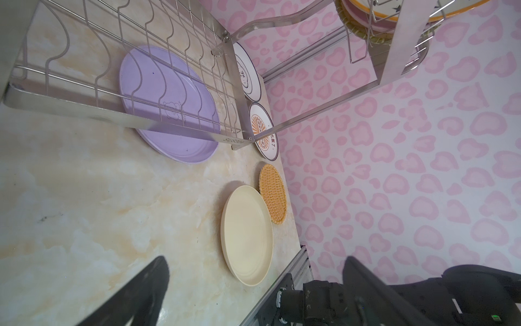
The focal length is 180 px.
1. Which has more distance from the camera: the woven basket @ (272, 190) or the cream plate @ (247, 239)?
The woven basket.
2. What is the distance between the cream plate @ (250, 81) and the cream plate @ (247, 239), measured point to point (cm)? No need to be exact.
Around 52cm, point to point.
